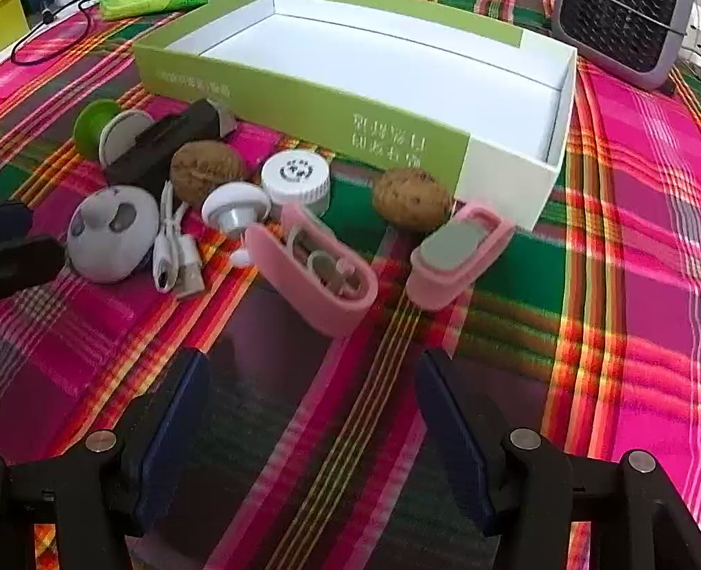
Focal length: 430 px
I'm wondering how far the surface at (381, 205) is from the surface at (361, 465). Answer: The straight-line distance between the surface at (361, 465) and the surface at (381, 205) is 3.6 inches.
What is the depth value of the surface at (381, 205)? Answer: From where the picture was taken, the surface at (381, 205) is about 6.2 inches away.
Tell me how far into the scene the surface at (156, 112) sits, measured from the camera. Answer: Measured from the camera, the surface at (156, 112) is 8.5 inches away.
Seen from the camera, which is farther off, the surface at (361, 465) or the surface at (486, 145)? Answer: Of the surface at (361, 465) and the surface at (486, 145), the one with the larger depth is the surface at (486, 145).
